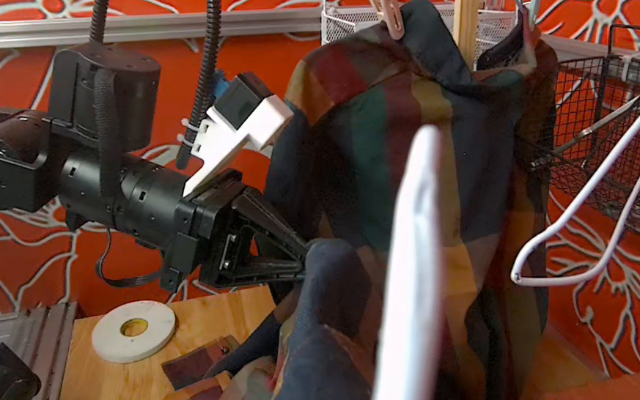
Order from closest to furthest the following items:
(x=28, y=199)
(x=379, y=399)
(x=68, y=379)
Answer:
(x=379, y=399)
(x=28, y=199)
(x=68, y=379)

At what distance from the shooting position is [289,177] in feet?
1.455

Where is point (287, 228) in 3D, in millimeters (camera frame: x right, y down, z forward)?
(-26, 19, 373)

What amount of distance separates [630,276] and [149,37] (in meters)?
0.729

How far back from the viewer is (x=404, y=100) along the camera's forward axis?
0.474m

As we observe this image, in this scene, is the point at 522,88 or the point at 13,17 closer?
the point at 522,88

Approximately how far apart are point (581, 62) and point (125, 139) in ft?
1.953

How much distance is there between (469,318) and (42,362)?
0.596 meters

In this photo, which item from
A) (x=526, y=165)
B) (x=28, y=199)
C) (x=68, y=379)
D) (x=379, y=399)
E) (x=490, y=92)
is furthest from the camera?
(x=68, y=379)

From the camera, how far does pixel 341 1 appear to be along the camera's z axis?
773 millimetres

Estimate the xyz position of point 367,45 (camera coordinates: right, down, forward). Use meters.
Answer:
(0.042, -0.133, 0.447)

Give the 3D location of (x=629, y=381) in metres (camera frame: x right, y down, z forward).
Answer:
(0.369, 0.201, 0.621)

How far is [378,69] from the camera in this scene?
0.460 metres

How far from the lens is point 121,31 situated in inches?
26.56

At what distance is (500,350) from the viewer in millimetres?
576

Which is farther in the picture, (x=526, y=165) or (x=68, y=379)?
(x=68, y=379)

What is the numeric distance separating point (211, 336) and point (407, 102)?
47.2 cm

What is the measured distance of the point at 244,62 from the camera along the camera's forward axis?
29.87 inches

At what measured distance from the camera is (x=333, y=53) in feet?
1.430

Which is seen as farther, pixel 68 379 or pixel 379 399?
pixel 68 379

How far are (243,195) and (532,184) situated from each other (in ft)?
1.383

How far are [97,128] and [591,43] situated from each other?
2.067ft

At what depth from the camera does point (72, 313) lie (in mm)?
804
